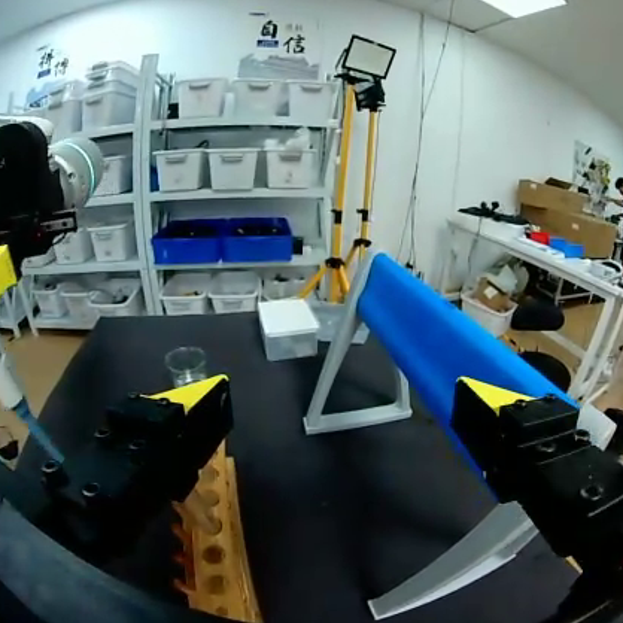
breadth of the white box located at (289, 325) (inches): 4
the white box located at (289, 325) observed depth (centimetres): 58
